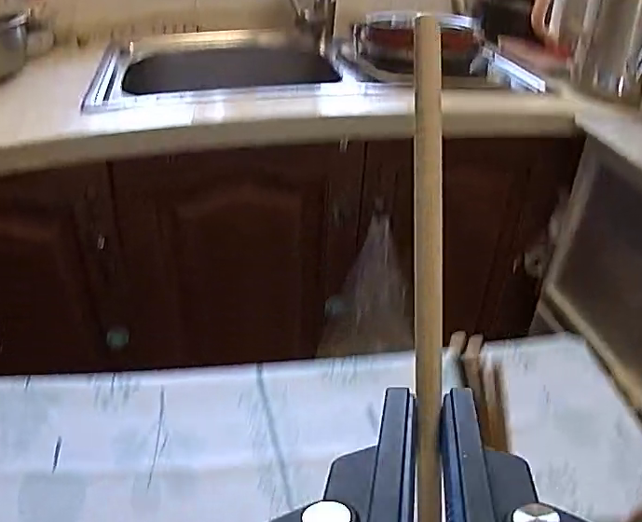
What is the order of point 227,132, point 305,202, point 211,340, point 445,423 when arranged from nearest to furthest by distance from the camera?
point 445,423, point 227,132, point 305,202, point 211,340

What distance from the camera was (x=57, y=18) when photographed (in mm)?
1068

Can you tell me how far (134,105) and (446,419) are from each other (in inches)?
30.63

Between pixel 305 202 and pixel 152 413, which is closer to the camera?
pixel 152 413

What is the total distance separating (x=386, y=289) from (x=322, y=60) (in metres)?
0.440

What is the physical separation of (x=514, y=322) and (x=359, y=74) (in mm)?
560

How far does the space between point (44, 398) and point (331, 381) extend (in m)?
0.263

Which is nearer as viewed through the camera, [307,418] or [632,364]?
[307,418]

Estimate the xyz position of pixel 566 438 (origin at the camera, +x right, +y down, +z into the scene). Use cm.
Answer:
(20.8, 15.5, 44.6)

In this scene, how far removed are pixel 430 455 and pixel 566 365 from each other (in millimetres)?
481

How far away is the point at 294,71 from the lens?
0.942 m

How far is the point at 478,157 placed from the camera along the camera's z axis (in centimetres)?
86.6

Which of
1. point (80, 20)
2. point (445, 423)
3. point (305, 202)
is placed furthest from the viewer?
point (80, 20)

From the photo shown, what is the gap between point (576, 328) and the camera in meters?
0.900

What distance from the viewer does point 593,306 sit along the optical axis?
87.5 centimetres

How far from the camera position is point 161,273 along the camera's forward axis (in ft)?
2.761

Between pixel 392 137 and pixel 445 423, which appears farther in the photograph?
pixel 392 137

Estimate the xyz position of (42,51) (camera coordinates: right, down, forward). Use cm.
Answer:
(-58.5, -41.7, 102.2)

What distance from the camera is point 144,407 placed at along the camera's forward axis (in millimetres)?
465

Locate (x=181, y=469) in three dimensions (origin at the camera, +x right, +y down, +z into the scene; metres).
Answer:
(-0.112, 0.159, 0.415)

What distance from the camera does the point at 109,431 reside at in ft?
1.444

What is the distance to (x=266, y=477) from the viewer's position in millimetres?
414

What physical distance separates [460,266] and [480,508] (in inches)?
36.50
